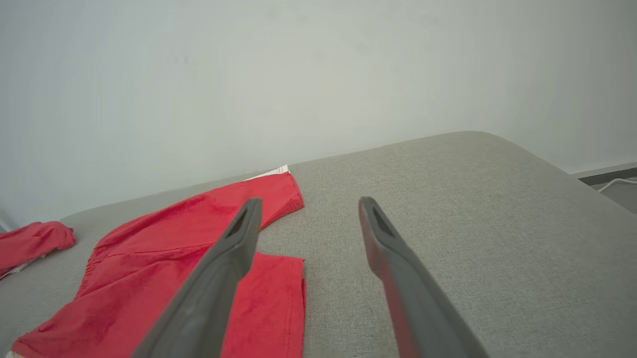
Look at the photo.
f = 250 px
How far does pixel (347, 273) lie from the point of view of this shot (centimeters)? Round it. 25 centimeters
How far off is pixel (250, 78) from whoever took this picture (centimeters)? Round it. 57 centimeters
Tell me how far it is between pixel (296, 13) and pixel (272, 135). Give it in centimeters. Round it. 28 centimeters
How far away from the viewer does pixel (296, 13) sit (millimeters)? 510 millimeters
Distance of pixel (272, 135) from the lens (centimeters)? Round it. 64 centimeters
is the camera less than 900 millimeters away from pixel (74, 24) yep
